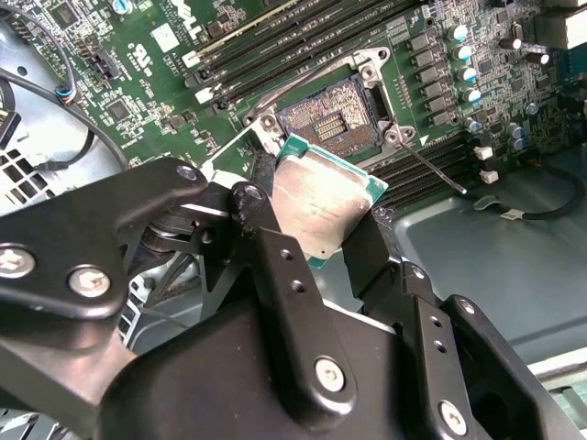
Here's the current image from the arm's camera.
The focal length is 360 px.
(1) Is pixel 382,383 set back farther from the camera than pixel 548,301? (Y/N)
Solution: N
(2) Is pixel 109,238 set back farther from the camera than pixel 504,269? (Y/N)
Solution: N
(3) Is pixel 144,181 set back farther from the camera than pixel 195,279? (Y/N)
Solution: N
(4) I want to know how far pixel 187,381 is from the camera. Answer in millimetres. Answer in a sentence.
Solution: Its depth is about 59 millimeters.
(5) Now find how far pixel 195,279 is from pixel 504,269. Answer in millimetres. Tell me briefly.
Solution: About 245 millimeters apart.
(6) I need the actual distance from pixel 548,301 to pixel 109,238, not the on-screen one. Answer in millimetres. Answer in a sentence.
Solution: They're about 206 millimeters apart.
